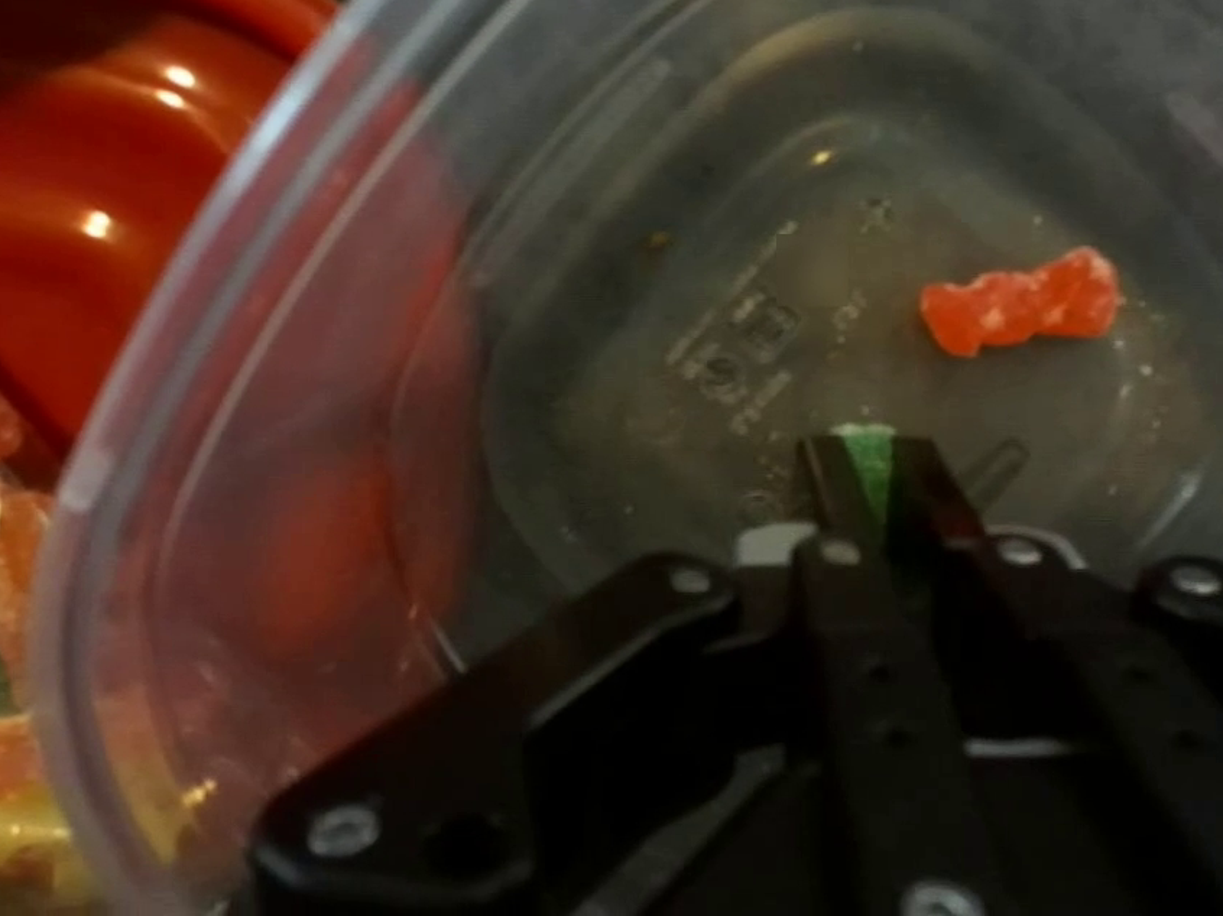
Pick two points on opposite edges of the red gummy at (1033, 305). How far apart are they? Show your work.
Real size ≈ 3.0 cm
Edge pixels: (929, 331), (1118, 285)
Size in the image = √((1118 - 929)² + (331 - 285)²) = 195 px
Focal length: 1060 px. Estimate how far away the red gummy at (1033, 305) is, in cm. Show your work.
Distance from the camera = focal length · real size / size in the image = 1060 · 3.0 / 195 = 16.3 cm
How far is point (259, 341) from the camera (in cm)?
9.2
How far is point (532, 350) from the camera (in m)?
0.17
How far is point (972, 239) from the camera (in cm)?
16.6
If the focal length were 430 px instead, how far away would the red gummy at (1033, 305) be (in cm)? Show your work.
Distance from the camera = focal length · real size / size in the image = 430 · 3.0 / 195 = 6.6 cm
